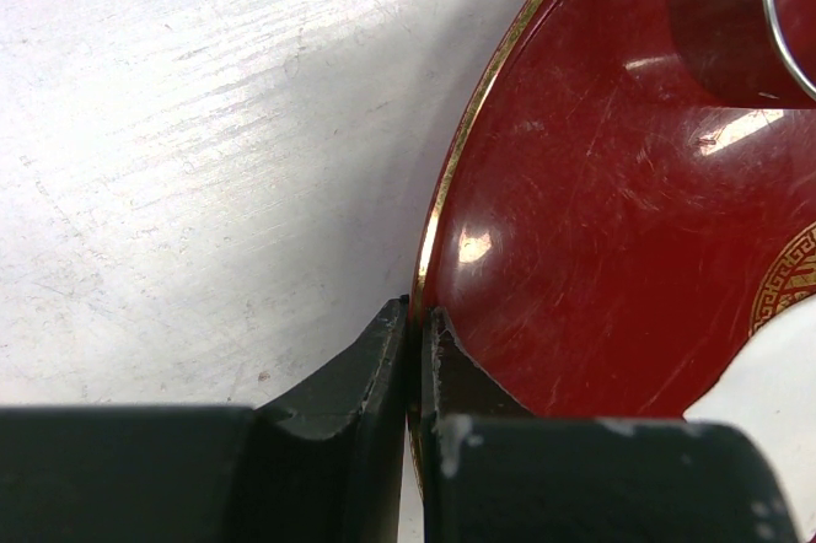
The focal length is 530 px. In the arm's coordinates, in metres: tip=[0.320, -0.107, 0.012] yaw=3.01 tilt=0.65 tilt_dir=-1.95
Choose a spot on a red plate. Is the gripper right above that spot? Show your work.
Red plate: at (649, 211)
Spot straight below the gripper: (414, 311)
Gap right in the picture ≈ 0.073 m
Gap up in the picture ≈ 0.027 m
Picture right, in the arm's axes = (cos(yaw), sin(yaw)) = (cos(3.01), sin(3.01)) = (-0.991, 0.131)
Picture up, in the arm's axes = (-sin(yaw), cos(yaw)) = (-0.131, -0.991)
Move = gap right * picture right + gap up * picture up = 0.073 * (-0.991, 0.131) + 0.027 * (-0.131, -0.991) = (-0.076, -0.017) m
Target = tip + move = (0.320, -0.107) + (-0.076, -0.017) = (0.244, -0.124) m
Length of the move = sqrt((-0.076)^2 + (-0.017)^2) = 0.078 m
Lined up (within 0.02 m)? 0.078 >= 0.02, so no
